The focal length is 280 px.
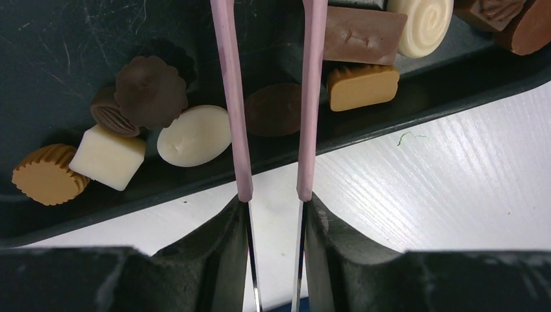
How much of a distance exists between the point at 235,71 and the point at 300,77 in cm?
4.5

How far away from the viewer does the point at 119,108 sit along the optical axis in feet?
0.402

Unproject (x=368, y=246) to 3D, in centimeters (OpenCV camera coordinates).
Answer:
(2.3, 2.4, 7.4)

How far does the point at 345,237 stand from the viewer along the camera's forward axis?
0.271 feet

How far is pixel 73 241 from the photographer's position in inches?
7.40

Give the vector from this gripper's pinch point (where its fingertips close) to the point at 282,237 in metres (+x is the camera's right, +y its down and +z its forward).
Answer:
(0.004, 0.042, 0.061)

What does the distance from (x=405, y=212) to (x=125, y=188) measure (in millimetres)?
189

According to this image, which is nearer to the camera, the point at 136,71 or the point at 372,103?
the point at 136,71

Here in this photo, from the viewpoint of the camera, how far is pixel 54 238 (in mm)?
185

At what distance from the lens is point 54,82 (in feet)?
0.418

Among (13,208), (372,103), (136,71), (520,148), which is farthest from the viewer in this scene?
(520,148)

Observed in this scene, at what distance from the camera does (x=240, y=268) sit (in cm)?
10.1

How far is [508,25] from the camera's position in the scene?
0.398ft

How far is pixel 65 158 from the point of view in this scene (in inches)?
5.34

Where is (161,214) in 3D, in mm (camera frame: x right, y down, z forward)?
(-77, 37, 182)

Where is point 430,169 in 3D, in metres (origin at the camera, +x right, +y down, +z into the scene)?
(0.101, 0.009, 0.187)

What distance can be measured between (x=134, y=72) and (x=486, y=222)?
27.2cm

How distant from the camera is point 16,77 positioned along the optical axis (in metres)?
0.124

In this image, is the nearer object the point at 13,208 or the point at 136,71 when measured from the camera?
the point at 136,71

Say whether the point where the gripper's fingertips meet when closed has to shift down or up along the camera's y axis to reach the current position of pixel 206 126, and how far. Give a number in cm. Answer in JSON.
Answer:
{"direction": "up", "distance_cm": 3.3}

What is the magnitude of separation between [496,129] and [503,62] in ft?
0.181

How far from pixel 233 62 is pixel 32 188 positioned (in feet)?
0.399

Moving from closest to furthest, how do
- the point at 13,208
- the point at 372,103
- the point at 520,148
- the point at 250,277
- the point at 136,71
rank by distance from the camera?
the point at 136,71 → the point at 372,103 → the point at 13,208 → the point at 520,148 → the point at 250,277

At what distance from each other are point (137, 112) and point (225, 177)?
49 mm

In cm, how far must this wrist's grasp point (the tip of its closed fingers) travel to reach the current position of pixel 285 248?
8.7

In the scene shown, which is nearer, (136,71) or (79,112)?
(136,71)

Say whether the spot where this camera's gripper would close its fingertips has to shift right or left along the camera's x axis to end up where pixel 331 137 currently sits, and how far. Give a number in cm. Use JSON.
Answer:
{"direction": "right", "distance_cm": 2.7}
